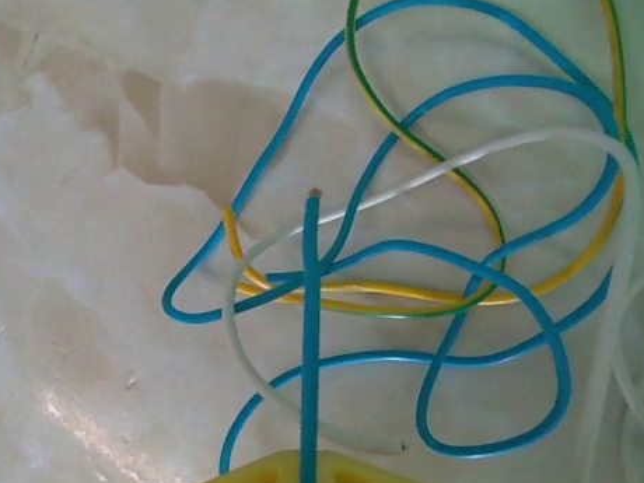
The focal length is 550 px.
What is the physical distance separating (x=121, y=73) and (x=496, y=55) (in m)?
0.077

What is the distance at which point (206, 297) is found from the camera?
111 mm

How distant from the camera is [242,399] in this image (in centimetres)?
10.8

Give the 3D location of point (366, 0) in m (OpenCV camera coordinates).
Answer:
(0.009, -0.048, 0.112)

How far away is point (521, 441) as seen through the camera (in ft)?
0.328

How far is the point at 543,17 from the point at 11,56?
0.367ft

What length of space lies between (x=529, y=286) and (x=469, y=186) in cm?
2.1

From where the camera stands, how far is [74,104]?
11.9 centimetres

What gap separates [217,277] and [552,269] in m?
0.064

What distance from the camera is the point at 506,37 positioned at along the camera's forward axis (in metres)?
0.107

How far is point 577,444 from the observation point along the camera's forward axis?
0.099 m

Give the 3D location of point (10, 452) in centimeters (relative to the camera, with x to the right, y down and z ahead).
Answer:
(-6.7, 4.6, 11.3)

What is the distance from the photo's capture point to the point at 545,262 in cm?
10.3

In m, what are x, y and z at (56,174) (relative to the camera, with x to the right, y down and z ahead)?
(-0.058, -0.015, 0.118)

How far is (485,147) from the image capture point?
106mm

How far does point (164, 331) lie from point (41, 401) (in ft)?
0.105

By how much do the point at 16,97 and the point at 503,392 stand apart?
0.392ft

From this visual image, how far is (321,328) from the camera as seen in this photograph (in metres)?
0.107
